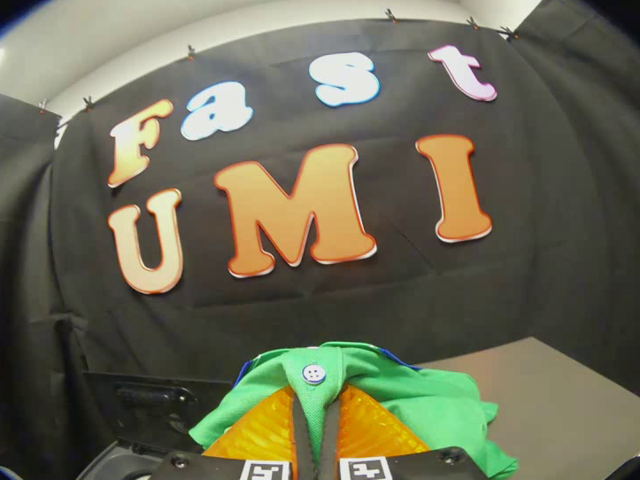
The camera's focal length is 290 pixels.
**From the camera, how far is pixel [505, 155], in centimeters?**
62.9 centimeters, roughly.

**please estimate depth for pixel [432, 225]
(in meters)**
It's about 0.631 meters away.

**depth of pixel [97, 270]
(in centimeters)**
69.2 centimeters, roughly.

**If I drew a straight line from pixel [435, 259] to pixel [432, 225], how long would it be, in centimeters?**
Roughly 9.2 centimeters in a straight line.

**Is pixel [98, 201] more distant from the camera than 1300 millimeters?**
No

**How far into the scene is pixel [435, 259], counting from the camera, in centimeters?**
That's 62.5 centimeters.

